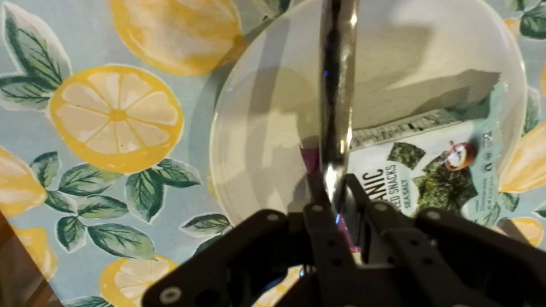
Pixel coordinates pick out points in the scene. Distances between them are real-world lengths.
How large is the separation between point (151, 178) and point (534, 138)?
12.19 inches

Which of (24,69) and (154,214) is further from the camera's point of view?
(154,214)

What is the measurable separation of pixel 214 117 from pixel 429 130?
0.443 ft

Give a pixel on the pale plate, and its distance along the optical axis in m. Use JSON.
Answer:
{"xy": [252, 140], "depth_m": 0.210}

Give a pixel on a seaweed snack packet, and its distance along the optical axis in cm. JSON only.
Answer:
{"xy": [420, 167], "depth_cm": 20.0}

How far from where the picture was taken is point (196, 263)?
95 millimetres

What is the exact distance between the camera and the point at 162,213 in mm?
245

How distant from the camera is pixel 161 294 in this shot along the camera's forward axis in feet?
0.273

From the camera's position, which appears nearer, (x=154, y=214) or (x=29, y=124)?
(x=29, y=124)

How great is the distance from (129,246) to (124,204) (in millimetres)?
43

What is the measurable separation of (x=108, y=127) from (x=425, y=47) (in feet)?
0.696

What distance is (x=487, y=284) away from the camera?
10.1 centimetres

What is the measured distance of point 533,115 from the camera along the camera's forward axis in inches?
9.94

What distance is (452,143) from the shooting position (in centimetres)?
19.0

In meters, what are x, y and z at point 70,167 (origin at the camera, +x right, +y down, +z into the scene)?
(-0.139, 0.010, 0.218)

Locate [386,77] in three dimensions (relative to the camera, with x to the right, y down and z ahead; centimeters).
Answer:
(7.6, -5.1, 21.2)

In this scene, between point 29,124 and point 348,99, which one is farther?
point 29,124

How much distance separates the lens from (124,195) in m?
0.232

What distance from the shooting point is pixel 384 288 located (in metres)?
0.087
